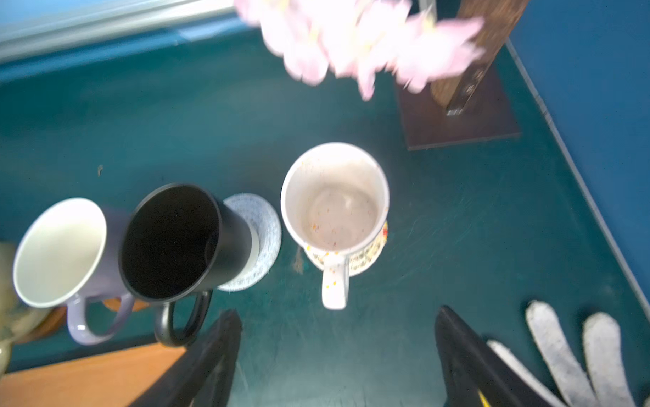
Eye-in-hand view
Prompt: What's the range from the camera to the surface at <159, 82>?
Response: 0.399 metres

Prompt: distance from camera to the surface at <132, 75>?
Response: 0.411 metres

Prompt: what depth is the surface at <405, 257> at
Response: 0.277 metres

Prompt: The surface at <65, 288> — depth?
Response: 0.240 metres

